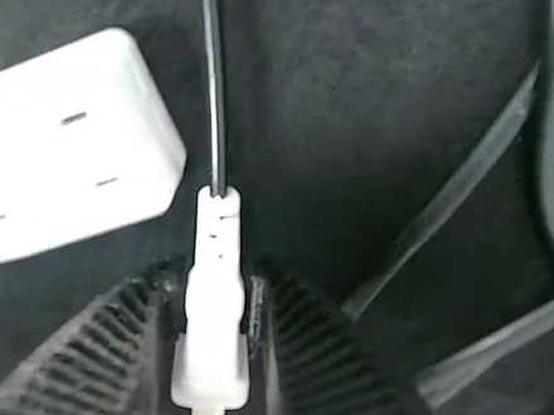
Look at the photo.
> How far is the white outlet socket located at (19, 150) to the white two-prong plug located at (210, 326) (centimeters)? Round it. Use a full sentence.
A straight line from the white outlet socket located at (19, 150) to the white two-prong plug located at (210, 326) would be 5 cm long.
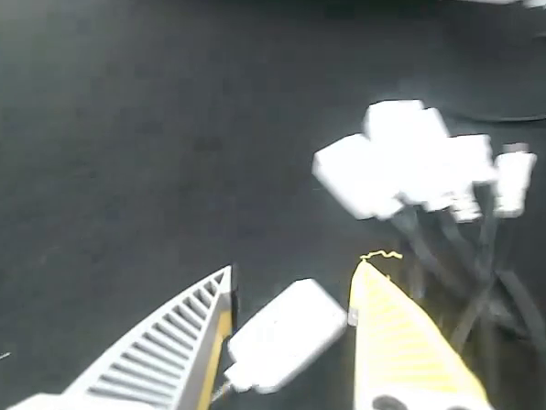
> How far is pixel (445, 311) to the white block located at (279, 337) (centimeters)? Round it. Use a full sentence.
A straight line from pixel (445, 311) to the white block located at (279, 337) would be 9 cm long.
